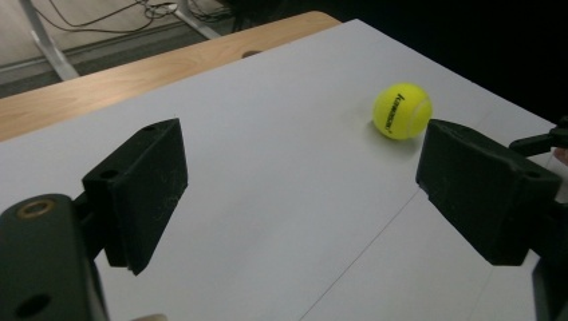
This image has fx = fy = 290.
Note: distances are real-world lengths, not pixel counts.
How far do you reckon the spot at 164,129 is from the spot at 499,100? Answer: 21.2 inches
How far do you reckon the spot at 138,54 is from the spot at 397,272? Answer: 67.9 inches
How far do you reckon the spot at 348,68 is from the spot at 58,38? Answer: 70.0 inches
The spot at 397,272 — depth? Answer: 9.8 inches
Tell which is farther away: the spot at 58,38 or the spot at 499,100. Answer: the spot at 58,38
Please tell me the depth of the spot at 48,260 as seen from the camera. Answer: 2.0 inches
Order the spot at 138,54 and the spot at 348,68 by distance to the camera: which is closest? Answer: the spot at 348,68
